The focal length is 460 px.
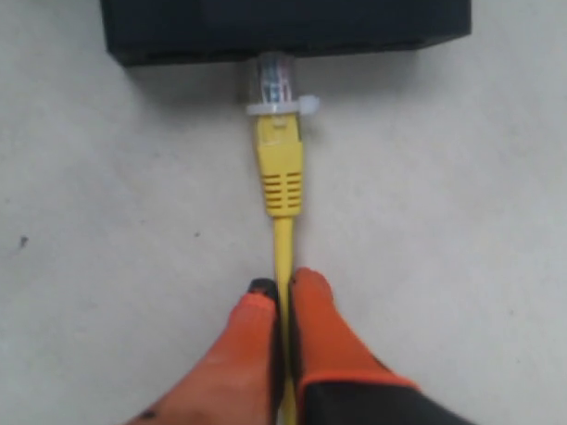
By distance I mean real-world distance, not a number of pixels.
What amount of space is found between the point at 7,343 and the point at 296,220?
0.264 feet

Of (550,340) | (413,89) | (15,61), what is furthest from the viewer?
(550,340)

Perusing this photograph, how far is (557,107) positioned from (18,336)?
0.165 metres

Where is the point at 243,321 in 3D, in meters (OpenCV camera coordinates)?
(-0.008, 0.022, 0.094)

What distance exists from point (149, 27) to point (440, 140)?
8.7 cm

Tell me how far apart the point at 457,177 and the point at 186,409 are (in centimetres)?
10.4

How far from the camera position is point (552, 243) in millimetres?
149

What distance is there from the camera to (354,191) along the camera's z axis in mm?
131

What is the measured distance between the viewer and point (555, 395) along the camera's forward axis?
16.1 cm

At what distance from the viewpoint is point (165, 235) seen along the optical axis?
12.1 cm

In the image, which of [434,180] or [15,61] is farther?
[434,180]

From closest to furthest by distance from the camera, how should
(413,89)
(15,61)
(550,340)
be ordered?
1. (15,61)
2. (413,89)
3. (550,340)

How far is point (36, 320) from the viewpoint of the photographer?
11.8 centimetres

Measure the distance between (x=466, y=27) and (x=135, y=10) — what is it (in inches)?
2.85

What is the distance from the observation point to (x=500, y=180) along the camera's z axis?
141 mm

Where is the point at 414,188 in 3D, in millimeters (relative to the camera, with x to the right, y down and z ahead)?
(39, -7, 135)

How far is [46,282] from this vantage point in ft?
0.384

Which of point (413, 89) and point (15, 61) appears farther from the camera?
point (413, 89)

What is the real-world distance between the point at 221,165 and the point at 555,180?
0.105 meters

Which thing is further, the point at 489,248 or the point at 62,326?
the point at 489,248

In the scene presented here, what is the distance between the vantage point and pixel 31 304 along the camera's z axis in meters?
0.117

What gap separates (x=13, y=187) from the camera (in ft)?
0.364

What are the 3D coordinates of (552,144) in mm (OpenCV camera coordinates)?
(83, -21, 142)
